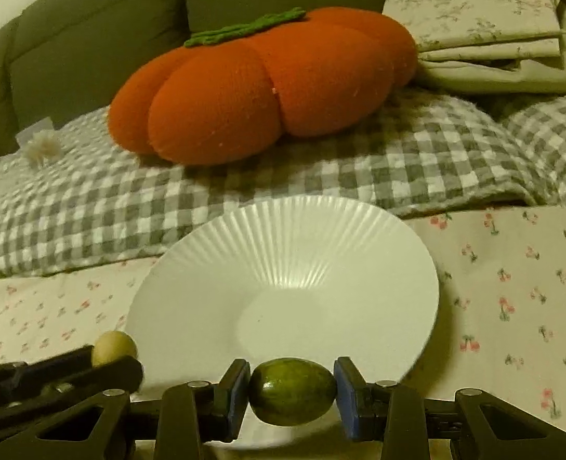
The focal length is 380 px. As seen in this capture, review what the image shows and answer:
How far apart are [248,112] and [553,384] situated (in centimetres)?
29.8

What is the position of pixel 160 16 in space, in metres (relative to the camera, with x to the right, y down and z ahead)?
(-0.273, -0.485, 0.750)

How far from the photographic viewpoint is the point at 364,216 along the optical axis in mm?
285

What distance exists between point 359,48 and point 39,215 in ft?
1.305

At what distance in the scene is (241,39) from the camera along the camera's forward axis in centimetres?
35.7

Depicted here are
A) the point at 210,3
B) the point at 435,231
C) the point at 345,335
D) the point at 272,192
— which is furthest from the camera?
the point at 210,3

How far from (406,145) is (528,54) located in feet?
0.722

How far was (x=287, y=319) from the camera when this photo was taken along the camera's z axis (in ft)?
0.876

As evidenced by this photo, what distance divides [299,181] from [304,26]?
0.509 ft

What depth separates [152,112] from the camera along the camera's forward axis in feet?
1.093

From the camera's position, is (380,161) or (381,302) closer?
(381,302)

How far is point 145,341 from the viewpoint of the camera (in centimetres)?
23.9

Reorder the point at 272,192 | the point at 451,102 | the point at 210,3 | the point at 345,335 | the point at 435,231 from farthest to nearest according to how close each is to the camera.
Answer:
the point at 210,3
the point at 451,102
the point at 272,192
the point at 435,231
the point at 345,335

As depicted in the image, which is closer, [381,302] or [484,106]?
[381,302]

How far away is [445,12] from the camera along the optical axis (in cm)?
45.6

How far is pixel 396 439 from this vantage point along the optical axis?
66 millimetres

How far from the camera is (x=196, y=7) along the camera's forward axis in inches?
29.61

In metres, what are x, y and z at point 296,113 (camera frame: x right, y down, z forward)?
(0.011, -0.099, 0.320)

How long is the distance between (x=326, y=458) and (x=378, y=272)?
0.414 ft

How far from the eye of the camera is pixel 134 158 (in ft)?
1.398

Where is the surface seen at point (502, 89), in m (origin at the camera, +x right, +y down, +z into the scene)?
(0.269, -0.183, 0.406)

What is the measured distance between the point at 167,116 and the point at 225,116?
56 mm

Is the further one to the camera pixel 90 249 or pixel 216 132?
pixel 90 249
